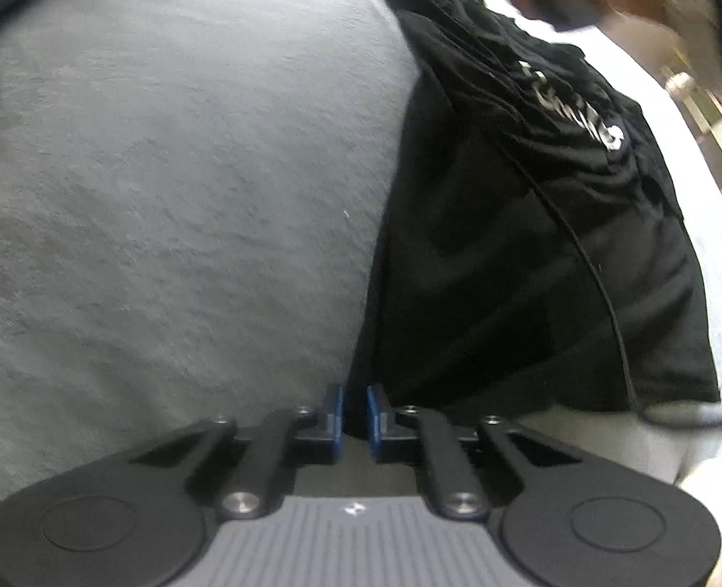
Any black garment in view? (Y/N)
Y
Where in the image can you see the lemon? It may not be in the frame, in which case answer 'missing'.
missing
